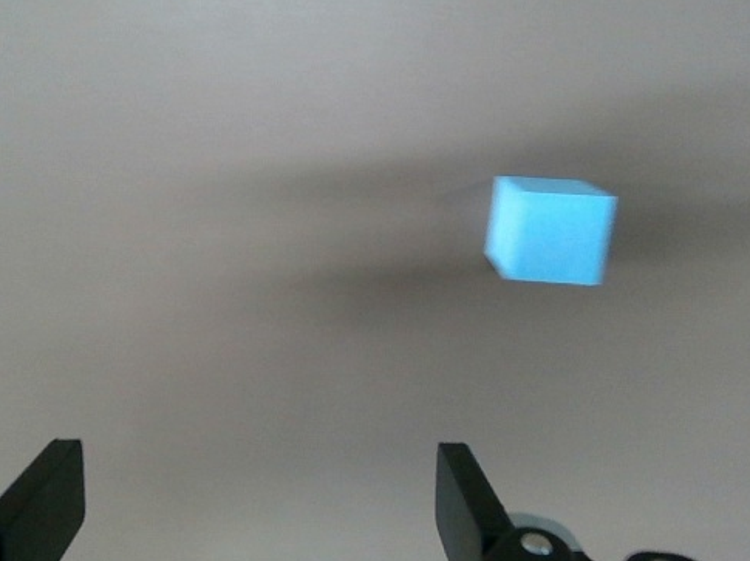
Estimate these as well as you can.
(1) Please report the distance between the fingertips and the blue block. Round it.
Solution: ~27cm.
